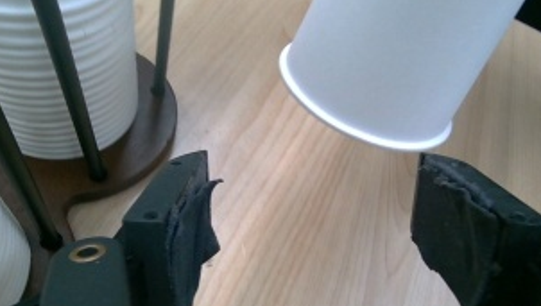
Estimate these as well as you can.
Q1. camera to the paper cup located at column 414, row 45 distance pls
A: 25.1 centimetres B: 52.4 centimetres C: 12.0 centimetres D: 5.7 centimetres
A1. C

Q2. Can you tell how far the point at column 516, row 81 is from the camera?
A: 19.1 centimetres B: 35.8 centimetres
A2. B

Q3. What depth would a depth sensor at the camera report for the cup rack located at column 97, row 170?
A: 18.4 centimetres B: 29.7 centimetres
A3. A

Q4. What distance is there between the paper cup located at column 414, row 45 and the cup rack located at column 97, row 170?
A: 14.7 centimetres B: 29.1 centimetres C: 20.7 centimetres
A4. A

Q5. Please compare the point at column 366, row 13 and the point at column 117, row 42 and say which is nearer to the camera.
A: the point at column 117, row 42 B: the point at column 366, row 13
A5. B

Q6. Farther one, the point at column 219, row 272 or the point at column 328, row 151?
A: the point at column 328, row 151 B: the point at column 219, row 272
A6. A

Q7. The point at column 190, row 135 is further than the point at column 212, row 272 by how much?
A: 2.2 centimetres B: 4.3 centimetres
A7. B

